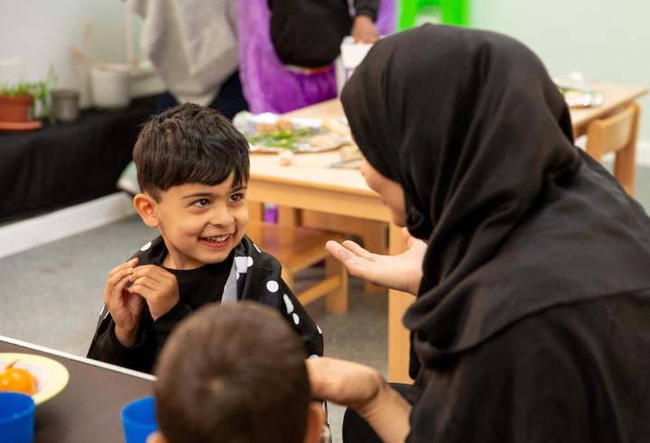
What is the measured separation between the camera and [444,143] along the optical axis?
127 cm

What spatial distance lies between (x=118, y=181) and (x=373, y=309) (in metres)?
1.67

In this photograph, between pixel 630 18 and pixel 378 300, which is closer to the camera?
pixel 378 300

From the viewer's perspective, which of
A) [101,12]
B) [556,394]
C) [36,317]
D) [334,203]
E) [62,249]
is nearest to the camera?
[556,394]

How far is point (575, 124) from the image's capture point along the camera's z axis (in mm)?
3232

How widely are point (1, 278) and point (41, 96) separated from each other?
1000mm

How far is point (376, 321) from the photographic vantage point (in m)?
3.41

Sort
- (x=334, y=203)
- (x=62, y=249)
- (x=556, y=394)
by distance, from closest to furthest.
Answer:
(x=556, y=394)
(x=334, y=203)
(x=62, y=249)

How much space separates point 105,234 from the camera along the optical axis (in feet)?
14.3

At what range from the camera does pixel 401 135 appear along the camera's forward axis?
133 centimetres

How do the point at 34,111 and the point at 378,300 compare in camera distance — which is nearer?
the point at 378,300

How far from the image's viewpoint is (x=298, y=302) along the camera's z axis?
177 cm

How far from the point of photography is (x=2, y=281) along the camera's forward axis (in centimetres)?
375

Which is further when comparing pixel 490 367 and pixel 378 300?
pixel 378 300

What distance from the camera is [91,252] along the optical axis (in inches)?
162

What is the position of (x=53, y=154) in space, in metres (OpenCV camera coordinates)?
(-1.22, -0.30, 4.28)

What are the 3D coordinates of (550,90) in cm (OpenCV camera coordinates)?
(31, -18, 131)

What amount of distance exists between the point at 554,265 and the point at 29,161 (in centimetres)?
340

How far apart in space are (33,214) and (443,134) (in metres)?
3.33

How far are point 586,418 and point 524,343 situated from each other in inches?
5.5

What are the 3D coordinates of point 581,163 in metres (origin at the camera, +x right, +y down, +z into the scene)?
(0.37, -0.08, 1.38)

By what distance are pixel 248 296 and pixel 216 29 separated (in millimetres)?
2589

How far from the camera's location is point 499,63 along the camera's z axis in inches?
49.7
